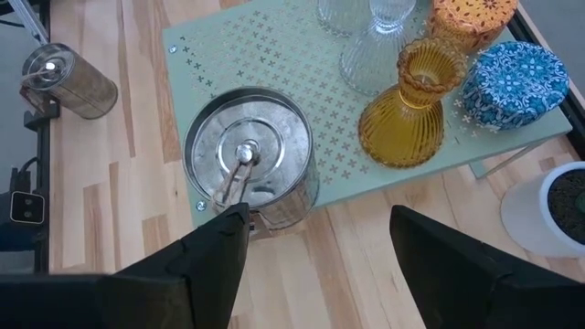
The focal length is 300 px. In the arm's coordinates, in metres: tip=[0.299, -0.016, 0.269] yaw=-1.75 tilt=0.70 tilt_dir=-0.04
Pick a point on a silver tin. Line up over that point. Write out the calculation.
Silver tin: at (74, 81)
Where the gripper would land: (326, 252)
Error right in the image ≈ -0.336 m
Error up in the image ≈ 0.220 m
Image right, in the arm's axes = (cos(yaw), sin(yaw)) = (cos(-1.75), sin(-1.75)) = (-0.178, -0.984)
Image up, in the arm's axes = (-sin(yaw), cos(yaw)) = (0.984, -0.178)
Move = error right × image right + error up × image up = -0.336 × (-0.178, -0.984) + 0.220 × (0.984, -0.178) = (0.276, 0.291) m
Target = tip + move = (0.299, -0.016) + (0.276, 0.291) = (0.575, 0.275) m
Length of the move = √(0.276² + 0.291²) = 0.401 m
Lined up before the move (within 0.02 m)? 0.401 ≥ 0.02, so no
